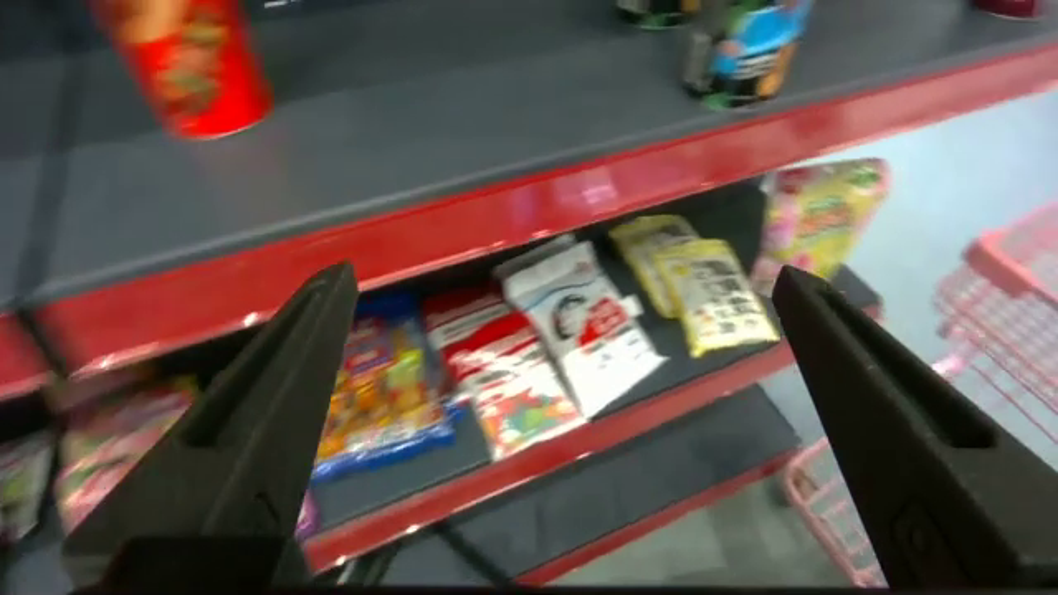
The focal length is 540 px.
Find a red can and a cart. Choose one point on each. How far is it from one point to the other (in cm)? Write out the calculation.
Red can: pixel (182, 42), depth ~ 31.7 cm
Cart: pixel (997, 303), depth ~ 64.2 cm
Difference across the image ~ 77.8 cm
Depth difference = 64.2 - 31.7 = 32.5 cm
Total distance = sqrt(difference across the image**2 + depth difference**2) = sqrt(77.8**2 + 32.5**2) = 84.3 cm
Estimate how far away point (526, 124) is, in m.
0.369
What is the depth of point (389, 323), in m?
0.738
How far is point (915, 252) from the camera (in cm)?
159.4
